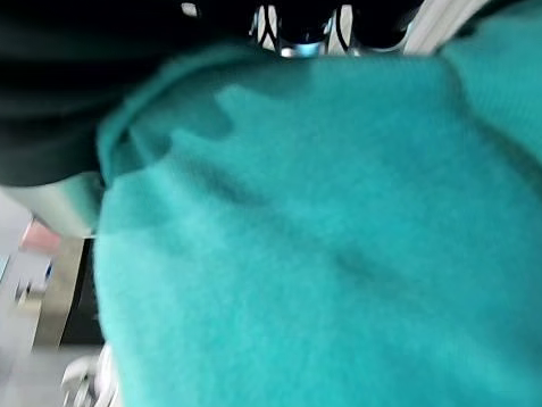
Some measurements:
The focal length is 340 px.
Comparing how far the teal fabric near x=350, y=281 and pixel x=76, y=198 are from the camera, the nearer is the teal fabric near x=350, y=281.
Pixel x=327, y=59 has a depth from the camera of 0.06 m.
From the viewpoint of this photo, pixel x=30, y=160 is 0.07 m away.
Going straight from the teal fabric near x=350, y=281 to pixel x=30, y=160 covers 0.07 m.
From the viewpoint of this photo, pixel x=403, y=226 is 0.07 m away.
